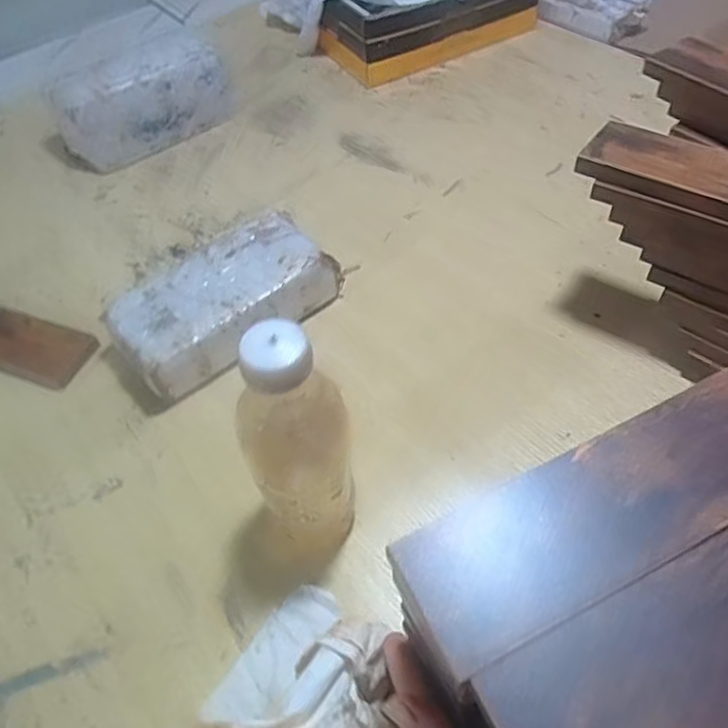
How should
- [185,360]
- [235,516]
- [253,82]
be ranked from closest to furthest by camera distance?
[235,516]
[185,360]
[253,82]

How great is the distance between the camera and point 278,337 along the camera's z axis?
32.7 centimetres

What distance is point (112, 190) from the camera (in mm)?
786

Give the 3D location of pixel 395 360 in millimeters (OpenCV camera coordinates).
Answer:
(30, -4, 585)

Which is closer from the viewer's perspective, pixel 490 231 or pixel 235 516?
pixel 235 516

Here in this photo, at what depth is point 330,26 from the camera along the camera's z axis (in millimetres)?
904

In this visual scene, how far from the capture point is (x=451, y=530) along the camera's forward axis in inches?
10.36

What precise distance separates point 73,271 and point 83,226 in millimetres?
85

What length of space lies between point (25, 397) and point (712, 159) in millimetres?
627

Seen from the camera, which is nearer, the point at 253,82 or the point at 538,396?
the point at 538,396

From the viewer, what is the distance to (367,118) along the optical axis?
83.7cm

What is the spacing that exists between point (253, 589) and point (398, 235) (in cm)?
41.2

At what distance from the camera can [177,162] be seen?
0.833 m

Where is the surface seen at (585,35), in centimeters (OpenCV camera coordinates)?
(34.5, -51.2, 94.6)

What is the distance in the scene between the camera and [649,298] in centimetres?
59.6

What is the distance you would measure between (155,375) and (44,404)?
5.14 inches

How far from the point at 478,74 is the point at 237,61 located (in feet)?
1.225

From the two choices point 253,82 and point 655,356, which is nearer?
point 655,356

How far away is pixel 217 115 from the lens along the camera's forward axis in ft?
2.805

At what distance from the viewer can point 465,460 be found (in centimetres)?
51.0

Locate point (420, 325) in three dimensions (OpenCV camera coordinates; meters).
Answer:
(0.057, -0.039, 0.609)

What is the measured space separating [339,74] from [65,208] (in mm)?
448

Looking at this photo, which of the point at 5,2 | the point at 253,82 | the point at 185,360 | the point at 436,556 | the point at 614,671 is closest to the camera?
the point at 614,671
